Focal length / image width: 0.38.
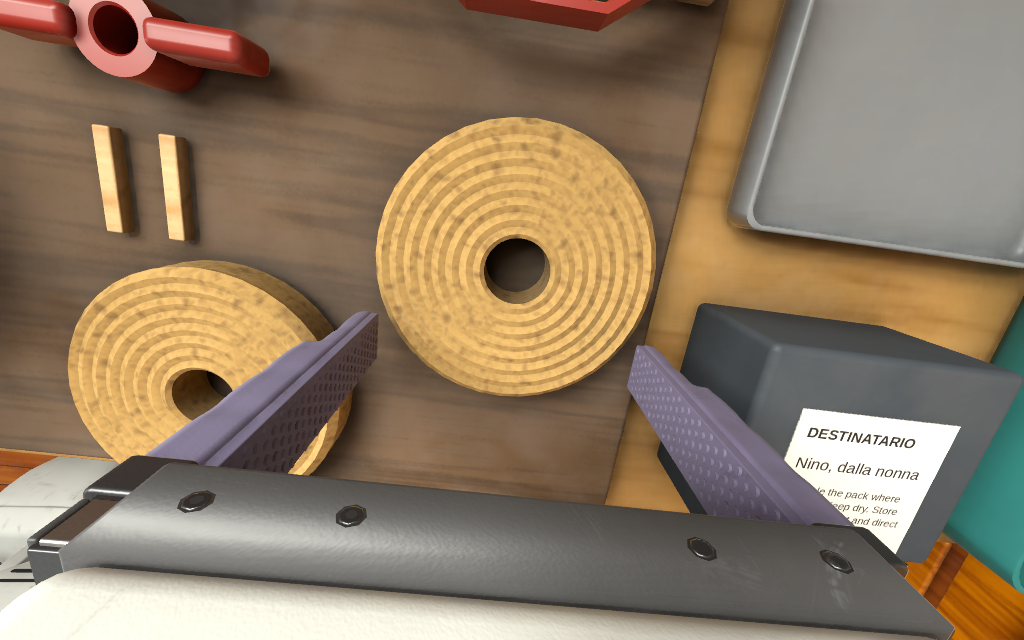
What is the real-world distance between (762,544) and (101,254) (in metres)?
0.308

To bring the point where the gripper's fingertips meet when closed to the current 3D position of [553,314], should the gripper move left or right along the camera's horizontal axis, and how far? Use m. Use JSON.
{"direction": "right", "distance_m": 0.023}

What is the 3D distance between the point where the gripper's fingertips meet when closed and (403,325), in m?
0.053

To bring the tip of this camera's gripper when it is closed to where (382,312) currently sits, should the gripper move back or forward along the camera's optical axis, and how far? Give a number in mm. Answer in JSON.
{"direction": "forward", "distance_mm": 22}

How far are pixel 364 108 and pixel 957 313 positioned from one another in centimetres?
36.5

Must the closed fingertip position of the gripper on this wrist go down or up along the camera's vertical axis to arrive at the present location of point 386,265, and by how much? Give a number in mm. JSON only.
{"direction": "up", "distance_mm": 42}

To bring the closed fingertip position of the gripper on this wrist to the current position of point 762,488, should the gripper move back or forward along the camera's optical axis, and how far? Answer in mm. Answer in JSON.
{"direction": "back", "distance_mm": 101}

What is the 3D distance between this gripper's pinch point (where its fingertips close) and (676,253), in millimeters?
116

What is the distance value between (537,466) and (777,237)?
0.199 metres

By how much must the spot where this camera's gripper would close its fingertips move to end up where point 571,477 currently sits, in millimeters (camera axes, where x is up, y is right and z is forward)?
(-86, 41, 58)

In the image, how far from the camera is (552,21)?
17.0 centimetres

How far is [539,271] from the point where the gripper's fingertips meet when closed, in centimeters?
4.9

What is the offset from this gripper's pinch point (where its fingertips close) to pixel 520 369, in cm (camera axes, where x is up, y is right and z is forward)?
(-1.0, 0.7, 0.2)

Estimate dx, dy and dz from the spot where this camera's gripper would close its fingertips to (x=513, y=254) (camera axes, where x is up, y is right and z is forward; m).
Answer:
(0.051, 0.003, 0.014)

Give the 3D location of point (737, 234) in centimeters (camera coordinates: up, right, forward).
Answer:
(4.9, 13.0, 23.6)

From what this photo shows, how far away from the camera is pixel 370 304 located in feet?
0.750

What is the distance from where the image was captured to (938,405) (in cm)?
18.6

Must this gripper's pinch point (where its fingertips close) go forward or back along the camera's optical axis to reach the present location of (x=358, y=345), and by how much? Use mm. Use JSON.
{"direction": "back", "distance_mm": 34}

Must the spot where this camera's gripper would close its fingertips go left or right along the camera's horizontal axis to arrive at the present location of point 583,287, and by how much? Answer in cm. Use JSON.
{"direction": "right", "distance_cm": 3.7}

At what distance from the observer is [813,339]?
0.192 meters
